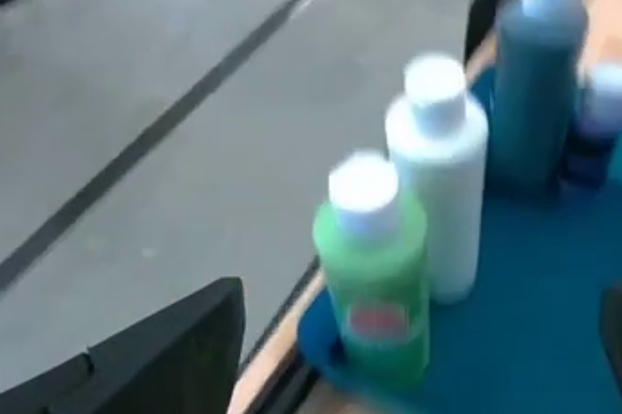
Operator: Project the centers of the small bottle near (543,17) and the cap near (362,178) onto the image's horizontal axis. Which end of the resulting interval, left or right, comes from the cap near (362,178)?
Robot: left
Operator: To push the small bottle near (543,17) off the nearer of the photo's left and right edges, which side of it do I poke, right or left?
Robot: left
